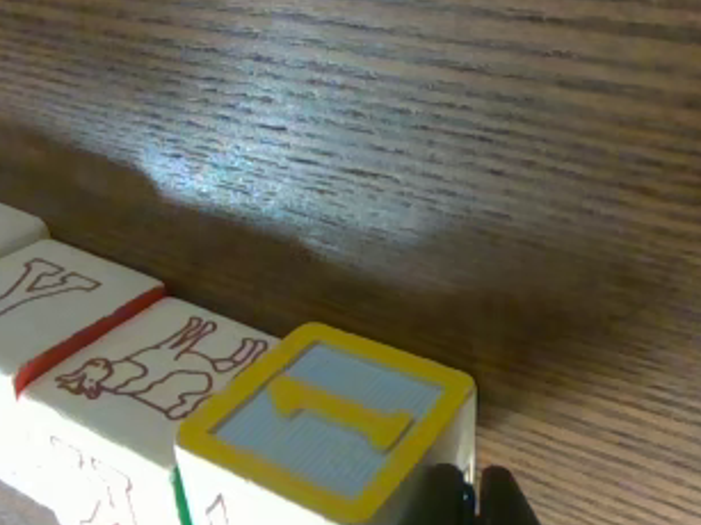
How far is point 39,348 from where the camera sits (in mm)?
122

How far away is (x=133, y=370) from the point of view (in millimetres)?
119

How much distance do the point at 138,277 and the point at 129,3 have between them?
48 millimetres

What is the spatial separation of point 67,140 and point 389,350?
0.069 meters

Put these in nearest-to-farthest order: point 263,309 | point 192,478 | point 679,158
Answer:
point 679,158 → point 192,478 → point 263,309

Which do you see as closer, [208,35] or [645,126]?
[645,126]

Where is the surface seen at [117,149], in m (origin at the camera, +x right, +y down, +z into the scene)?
(-0.037, -0.019, 0.128)

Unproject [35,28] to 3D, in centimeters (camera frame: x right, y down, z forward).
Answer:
(-5.0, -3.8, 12.6)

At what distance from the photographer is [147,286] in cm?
13.4

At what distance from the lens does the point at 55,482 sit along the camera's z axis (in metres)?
0.123

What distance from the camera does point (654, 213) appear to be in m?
0.078

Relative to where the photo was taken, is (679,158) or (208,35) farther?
(208,35)

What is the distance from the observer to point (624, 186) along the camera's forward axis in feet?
0.258

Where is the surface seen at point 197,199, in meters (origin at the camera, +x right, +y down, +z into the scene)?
(-0.023, -0.010, 0.122)

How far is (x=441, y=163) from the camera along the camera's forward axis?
92 millimetres

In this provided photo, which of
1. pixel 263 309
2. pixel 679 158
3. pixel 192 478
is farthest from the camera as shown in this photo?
pixel 263 309

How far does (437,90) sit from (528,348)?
3.6 cm

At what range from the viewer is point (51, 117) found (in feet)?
0.443

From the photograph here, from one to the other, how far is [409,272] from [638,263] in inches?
1.28

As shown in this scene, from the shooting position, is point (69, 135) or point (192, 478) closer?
point (192, 478)

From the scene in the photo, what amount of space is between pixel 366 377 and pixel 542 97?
0.151 ft

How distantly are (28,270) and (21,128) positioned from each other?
0.025m

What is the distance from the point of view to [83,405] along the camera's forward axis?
0.373 ft
